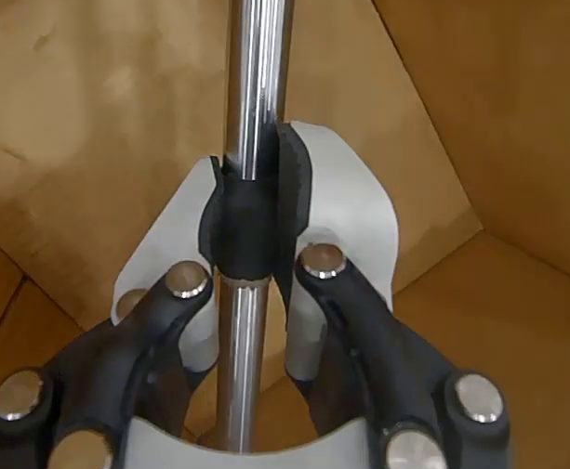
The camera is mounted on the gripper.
Question: Compute the depth of the point at (287, 206) in camera coordinates. I need it in centimetres. Just the number.
Answer: 10.5

Question: From the camera, how far is the point at (435, 90)? I need it in centimetres. Just the number.
Answer: 22.0

Question: Can you tell how far the point at (16, 222) is from the camera? I need it in centimetres. Just the number.
Answer: 21.0

Question: Along the viewing direction, how far away is the point at (275, 223)? I need it in centimetres. Just the number.
Answer: 11.9

Question: How far is the point at (435, 90) away from the point at (287, 206)? I need it in centimetres. Just the number.
Answer: 15.1

Question: which of the point at (71, 110) and the point at (195, 218) does the camera see from farther away
Answer: point at (71, 110)

